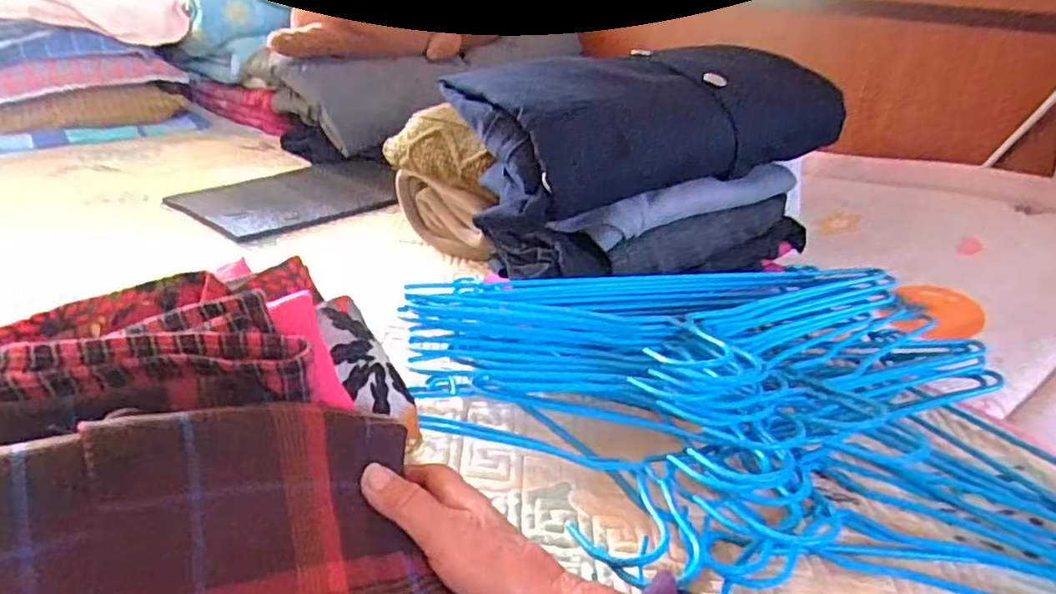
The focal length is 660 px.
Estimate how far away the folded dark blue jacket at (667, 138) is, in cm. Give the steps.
Endpoints: (488, 151), (831, 82)
Actual size: about 34.3 cm
Size in the image = sqrt((831 - 488)^2 + (151 - 82)^2) = 350 px
Depth = focal length * actual size / size in the image = 660 * 34.3 / 350 = 64.7 cm
